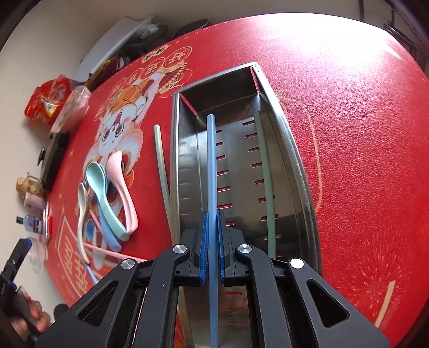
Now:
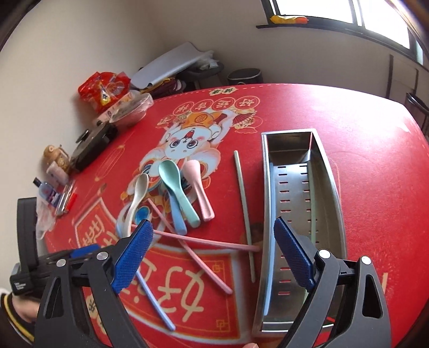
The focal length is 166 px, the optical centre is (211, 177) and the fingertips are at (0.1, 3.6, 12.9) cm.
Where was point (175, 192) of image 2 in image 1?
[100, 202]
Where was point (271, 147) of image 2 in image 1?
[198, 106]
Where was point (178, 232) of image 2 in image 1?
[114, 249]
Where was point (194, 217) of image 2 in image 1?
[120, 229]
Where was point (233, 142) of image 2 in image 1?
[157, 113]
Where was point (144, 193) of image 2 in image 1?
[85, 205]
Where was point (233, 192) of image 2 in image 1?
[155, 185]
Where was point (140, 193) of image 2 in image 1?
[83, 206]
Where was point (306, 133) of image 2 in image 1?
[246, 71]
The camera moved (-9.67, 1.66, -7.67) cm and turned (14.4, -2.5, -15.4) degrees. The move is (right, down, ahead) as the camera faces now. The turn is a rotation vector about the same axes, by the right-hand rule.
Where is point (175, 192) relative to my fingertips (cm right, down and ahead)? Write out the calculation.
Same point in image 1: (100, 202)
Lens distortion: too large to triangulate
Depth by eye ≈ 26.3 cm
Right of the camera = (x − centre x) × depth / focal length = (175 − 211) × 26.3 / 166 = -5.7 cm
Down from the camera = (y − centre y) × depth / focal length = (192 − 177) × 26.3 / 166 = 2.4 cm
Offset = (right, down, depth) − fingertips = (-5.7, 2.4, 26.3) − (0.1, 3.6, 12.9) = (-5.8, -1.2, 13.4) cm
Between the fingers? no
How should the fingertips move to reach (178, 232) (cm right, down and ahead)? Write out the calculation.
Same point in image 1: (114, 249)
Lens distortion: too large to triangulate
Depth by eye ≈ 23.2 cm
Right of the camera ≈ -4.8 cm
Down from the camera ≈ 8.0 cm
Offset = (right, down, depth) − fingertips = (-4.8, 8.0, 23.2) − (0.1, 3.6, 12.9) = (-4.9, 4.4, 10.3) cm
Between the fingers? no
